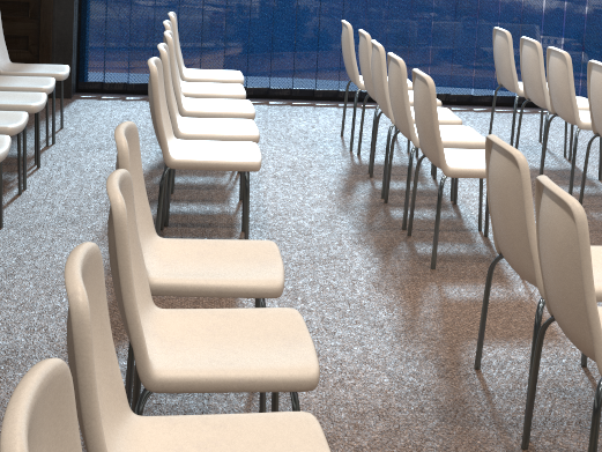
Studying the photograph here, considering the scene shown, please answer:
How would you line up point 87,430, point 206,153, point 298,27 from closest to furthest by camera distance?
point 87,430, point 206,153, point 298,27

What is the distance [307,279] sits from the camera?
464 centimetres

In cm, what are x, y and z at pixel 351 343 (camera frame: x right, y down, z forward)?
(19, 43, 399)

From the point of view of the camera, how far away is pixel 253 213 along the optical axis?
18.3 feet

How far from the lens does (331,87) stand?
8.97 m

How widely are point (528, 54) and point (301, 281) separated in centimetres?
288

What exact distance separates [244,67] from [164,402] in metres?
5.71

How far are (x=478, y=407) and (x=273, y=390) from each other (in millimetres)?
1170

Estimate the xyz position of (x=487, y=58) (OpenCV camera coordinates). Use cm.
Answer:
(169, -150, 903)

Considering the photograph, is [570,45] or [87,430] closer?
[87,430]

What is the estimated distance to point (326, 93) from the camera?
8.97 m

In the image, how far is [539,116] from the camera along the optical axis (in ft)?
29.2

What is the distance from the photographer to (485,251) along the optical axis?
514 cm

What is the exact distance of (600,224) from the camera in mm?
5691

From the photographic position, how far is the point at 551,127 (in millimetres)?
8408

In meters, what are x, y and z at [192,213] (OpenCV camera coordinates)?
(-0.58, -0.08, 5.53)

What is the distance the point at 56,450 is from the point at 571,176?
494 centimetres

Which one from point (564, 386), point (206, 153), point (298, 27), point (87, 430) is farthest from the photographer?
point (298, 27)

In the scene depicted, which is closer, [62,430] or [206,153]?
[62,430]

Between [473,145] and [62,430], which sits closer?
[62,430]

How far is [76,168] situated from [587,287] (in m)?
4.27

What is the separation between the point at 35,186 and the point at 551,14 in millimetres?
5158

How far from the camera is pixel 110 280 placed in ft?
14.8
